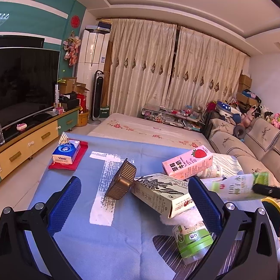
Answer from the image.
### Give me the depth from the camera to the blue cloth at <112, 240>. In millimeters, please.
Around 154 mm

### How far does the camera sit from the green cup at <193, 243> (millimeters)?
Around 132 mm

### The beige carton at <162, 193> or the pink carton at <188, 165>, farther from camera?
The pink carton

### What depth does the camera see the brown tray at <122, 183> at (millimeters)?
Around 201 mm

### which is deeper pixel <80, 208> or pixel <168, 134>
Pixel <168, 134>

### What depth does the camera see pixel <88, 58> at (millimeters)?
Around 1920 mm

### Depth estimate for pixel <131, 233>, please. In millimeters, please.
Around 174 mm

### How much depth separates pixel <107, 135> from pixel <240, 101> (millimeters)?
Around 418 mm

